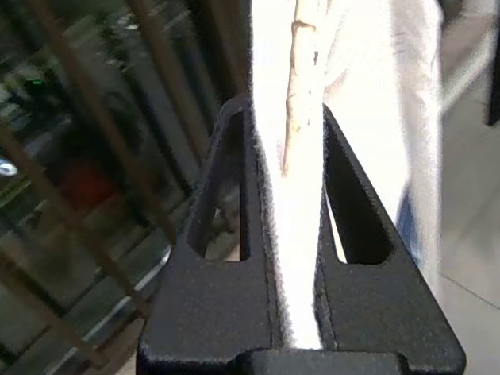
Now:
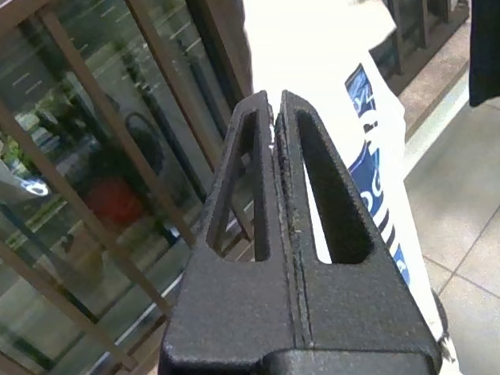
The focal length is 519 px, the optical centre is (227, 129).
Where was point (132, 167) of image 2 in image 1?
[110, 151]
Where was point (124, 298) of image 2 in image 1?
[94, 289]
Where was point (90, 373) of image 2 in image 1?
[57, 370]
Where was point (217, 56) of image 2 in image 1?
[207, 36]
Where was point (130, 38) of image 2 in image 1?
[114, 10]
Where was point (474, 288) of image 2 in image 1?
[458, 289]
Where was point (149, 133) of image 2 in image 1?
[128, 115]
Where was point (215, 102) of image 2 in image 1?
[202, 86]
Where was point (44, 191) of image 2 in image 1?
[11, 171]
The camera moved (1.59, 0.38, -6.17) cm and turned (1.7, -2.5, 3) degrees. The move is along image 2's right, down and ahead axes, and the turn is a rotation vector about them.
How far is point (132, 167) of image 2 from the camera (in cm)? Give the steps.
Same point in image 1: (110, 151)
Lens distortion: small
With the camera's turn undone = (110, 151) rotated by (-1.7, 2.5, -3) degrees = (135, 172)
Disparity in y = 172 - 167 = 5 px, too small to triangulate
Depth by eye: about 92.2 cm
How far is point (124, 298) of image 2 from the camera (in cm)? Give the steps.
Same point in image 1: (94, 289)
Lens distortion: small
With the camera's turn undone = (94, 289) rotated by (-1.7, 2.5, -3) degrees = (126, 311)
Disparity in y = 311 - 298 = 13 px
Pixels from centre = 311 - 129 = 182 px
Depth = (focal length * move down - pixels from centre * move ahead) / disparity = (519 * 0.38 - 182 * (-6.17)) / 13 = (197.22 - (-1122.94)) / 13 = 1320.16 / 13 = 101.6 cm
